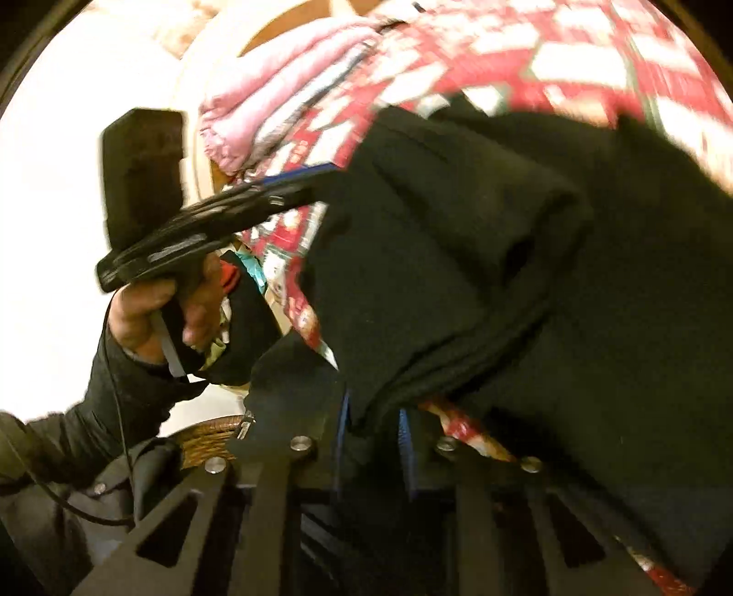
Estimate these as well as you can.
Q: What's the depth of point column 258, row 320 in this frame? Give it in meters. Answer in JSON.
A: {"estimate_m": 0.684}
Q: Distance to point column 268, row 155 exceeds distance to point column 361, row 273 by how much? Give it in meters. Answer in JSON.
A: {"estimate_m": 0.413}
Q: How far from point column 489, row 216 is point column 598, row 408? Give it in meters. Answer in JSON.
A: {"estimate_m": 0.077}
